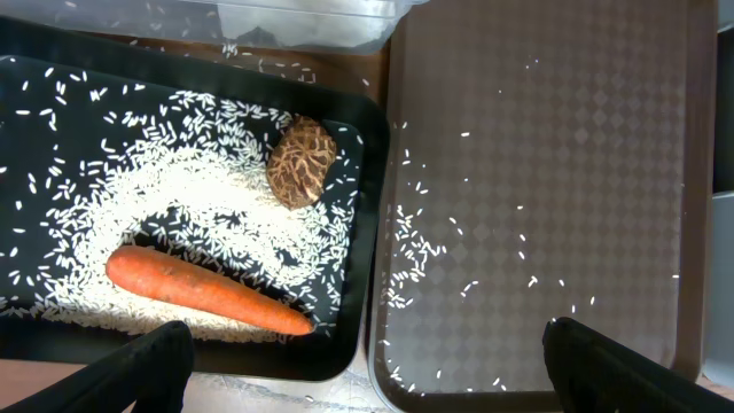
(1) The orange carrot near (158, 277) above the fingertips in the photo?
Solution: yes
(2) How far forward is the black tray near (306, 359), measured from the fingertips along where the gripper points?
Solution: approximately 0.117 meters
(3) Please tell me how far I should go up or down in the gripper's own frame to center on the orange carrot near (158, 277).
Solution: down 0.068 meters
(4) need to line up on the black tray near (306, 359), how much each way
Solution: left 0.044 meters, down 0.140 meters
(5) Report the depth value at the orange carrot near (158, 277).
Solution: approximately 0.229 meters
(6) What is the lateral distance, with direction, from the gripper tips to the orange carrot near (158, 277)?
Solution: left 0.130 meters
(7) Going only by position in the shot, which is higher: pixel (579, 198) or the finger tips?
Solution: pixel (579, 198)
